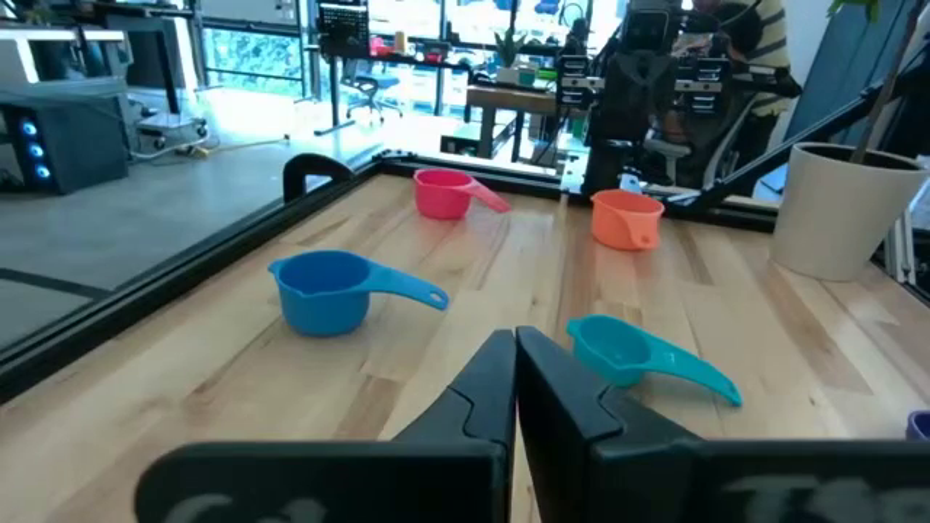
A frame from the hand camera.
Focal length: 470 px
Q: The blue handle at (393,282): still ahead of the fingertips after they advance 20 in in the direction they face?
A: nope
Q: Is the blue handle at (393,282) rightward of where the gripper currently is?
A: nope
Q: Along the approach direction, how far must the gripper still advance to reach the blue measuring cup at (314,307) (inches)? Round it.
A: about 9 in
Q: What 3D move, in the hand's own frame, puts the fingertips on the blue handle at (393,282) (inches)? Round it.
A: 3 in to the left, 3 in down, 10 in forward
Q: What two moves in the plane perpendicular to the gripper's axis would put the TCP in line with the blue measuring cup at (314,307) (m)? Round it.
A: 0.13 m to the left, 0.10 m down
